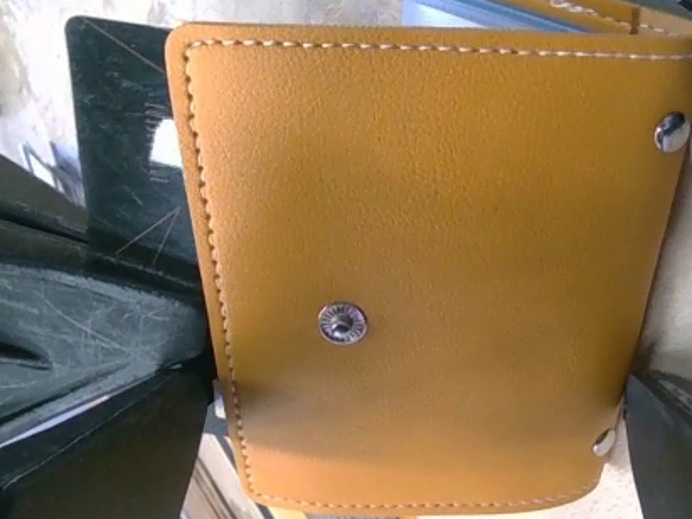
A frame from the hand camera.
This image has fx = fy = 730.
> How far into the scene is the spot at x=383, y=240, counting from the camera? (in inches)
That's 4.8 in.
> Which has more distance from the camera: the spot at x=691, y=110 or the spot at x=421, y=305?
My answer is the spot at x=421, y=305.
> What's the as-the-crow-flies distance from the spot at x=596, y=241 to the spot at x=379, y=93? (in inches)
1.7 in
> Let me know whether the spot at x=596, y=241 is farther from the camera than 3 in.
yes
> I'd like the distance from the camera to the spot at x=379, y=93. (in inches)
The spot at x=379, y=93 sits about 4.3 in away.
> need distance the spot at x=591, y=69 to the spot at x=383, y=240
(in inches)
The distance is about 1.7 in.
